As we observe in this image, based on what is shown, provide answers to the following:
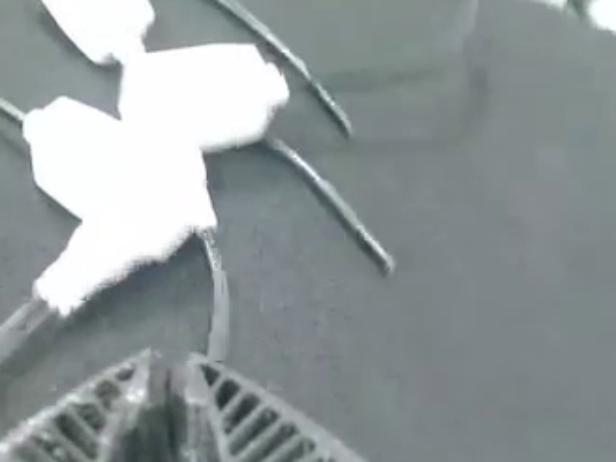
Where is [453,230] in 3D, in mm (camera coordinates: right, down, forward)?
(48, 0, 287)

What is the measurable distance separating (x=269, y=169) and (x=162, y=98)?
0.140 feet

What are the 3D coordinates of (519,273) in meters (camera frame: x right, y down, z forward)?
(0.067, 0.014, 0.282)

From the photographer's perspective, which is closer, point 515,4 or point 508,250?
point 508,250

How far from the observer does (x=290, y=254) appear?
0.263m

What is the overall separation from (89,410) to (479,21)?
0.982 ft

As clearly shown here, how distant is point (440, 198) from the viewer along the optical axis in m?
0.294

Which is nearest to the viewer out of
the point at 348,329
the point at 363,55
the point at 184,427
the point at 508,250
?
the point at 184,427

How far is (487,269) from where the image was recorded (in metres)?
0.280

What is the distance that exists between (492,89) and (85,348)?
7.61 inches

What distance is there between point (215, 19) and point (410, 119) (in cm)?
8.3

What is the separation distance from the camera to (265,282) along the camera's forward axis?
25.4 cm

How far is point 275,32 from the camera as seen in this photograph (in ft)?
1.074

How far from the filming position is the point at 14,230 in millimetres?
243

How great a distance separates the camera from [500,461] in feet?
0.779

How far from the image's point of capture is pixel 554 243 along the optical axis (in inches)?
11.59

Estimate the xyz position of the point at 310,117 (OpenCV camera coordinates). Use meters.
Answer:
(0.001, -0.040, 0.304)

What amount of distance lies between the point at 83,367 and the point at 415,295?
0.103 meters

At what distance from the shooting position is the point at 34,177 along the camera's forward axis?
0.256 metres

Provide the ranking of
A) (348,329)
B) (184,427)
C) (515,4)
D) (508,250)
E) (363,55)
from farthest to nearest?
(515,4), (363,55), (508,250), (348,329), (184,427)

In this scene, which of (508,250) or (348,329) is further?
(508,250)

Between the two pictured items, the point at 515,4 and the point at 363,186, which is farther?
the point at 515,4

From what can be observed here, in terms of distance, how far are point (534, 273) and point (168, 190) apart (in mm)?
122
